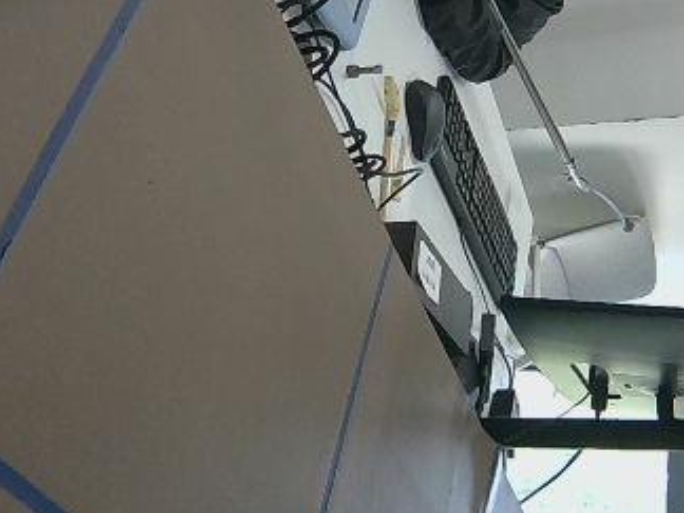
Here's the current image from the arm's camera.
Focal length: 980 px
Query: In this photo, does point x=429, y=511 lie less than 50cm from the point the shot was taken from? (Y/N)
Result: N
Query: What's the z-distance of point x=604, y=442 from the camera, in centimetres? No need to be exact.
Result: 130cm
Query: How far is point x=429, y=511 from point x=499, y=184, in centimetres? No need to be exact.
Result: 83cm
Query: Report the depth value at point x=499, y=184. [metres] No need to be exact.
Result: 1.70m
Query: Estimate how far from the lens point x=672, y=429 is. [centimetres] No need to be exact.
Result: 127cm
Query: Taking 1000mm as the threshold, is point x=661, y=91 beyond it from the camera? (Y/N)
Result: Y
